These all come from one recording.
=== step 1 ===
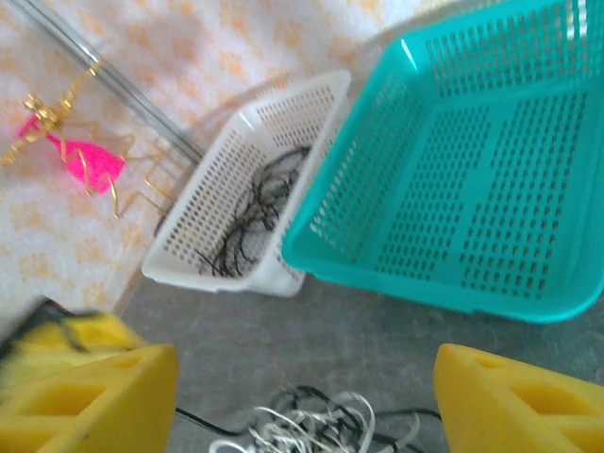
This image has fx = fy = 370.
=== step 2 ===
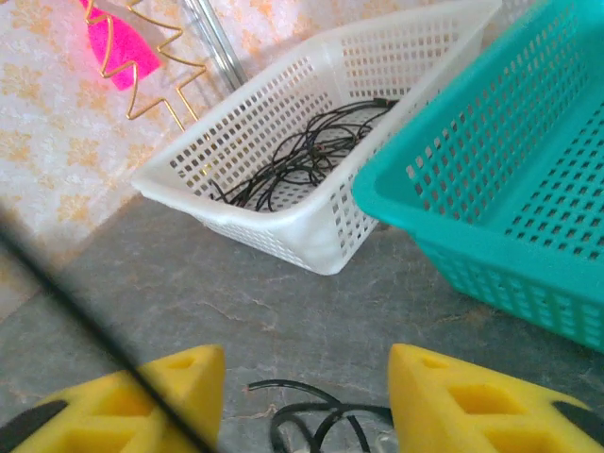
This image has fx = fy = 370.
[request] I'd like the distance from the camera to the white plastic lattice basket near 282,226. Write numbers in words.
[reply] twenty-two centimetres
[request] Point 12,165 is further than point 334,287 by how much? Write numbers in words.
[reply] twenty-four centimetres
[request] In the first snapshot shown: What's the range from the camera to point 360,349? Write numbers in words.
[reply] thirty-eight centimetres
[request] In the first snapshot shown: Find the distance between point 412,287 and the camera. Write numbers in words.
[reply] twenty-seven centimetres
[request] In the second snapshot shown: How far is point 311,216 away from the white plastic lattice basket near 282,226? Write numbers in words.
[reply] two centimetres
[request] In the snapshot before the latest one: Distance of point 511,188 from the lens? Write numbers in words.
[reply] thirty-eight centimetres
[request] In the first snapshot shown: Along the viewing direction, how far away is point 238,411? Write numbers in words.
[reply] forty-two centimetres
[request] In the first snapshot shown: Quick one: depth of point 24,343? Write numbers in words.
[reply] eighteen centimetres
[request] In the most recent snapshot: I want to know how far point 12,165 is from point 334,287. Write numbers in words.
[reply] fifty-four centimetres
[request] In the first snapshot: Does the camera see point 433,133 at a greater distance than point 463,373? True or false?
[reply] true
